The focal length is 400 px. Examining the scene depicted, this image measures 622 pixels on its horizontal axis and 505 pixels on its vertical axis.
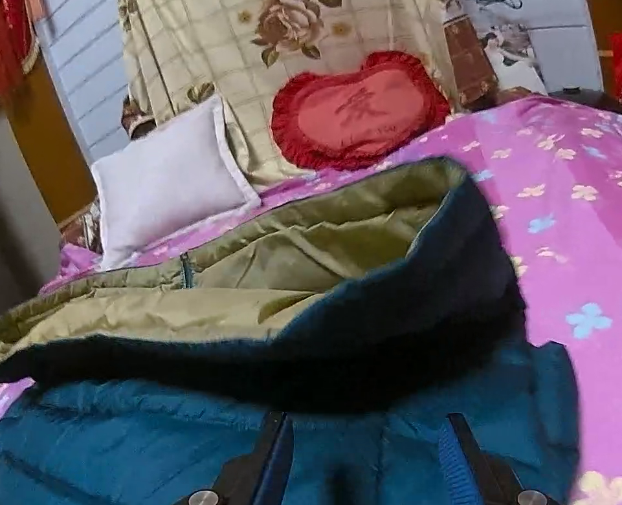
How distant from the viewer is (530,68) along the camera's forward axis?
3.003ft

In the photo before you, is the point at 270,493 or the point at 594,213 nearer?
the point at 270,493

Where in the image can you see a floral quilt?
[284, 6]

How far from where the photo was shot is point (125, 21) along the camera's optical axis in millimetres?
960

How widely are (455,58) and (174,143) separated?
28.59 inches

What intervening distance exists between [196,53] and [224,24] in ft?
0.370

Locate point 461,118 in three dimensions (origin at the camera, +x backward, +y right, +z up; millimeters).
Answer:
(-870, 346, 332)

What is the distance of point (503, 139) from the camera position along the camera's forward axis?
26.12 inches

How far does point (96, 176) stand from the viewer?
105.3 cm

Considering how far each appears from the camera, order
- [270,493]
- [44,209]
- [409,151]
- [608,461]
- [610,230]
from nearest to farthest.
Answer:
[270,493] → [608,461] → [610,230] → [409,151] → [44,209]

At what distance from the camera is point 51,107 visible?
127.0 centimetres

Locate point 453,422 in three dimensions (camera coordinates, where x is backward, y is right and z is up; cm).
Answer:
(-10.2, 4.1, -4.8)

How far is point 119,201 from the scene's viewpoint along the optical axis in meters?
0.963

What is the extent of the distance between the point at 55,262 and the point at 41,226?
193 millimetres

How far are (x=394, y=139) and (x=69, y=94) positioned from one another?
1242 mm

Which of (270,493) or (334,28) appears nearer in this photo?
(270,493)

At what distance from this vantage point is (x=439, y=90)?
93.0 cm

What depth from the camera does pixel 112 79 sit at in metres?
1.217
